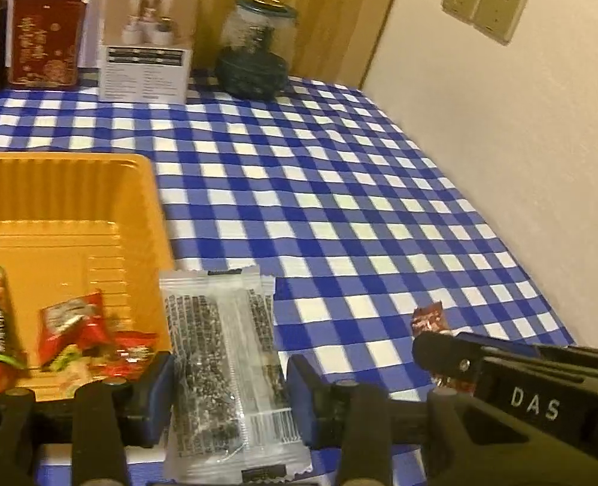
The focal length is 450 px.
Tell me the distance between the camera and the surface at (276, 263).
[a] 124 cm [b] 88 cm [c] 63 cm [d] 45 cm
d
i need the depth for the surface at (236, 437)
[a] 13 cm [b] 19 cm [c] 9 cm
a
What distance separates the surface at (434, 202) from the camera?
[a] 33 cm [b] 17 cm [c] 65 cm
c
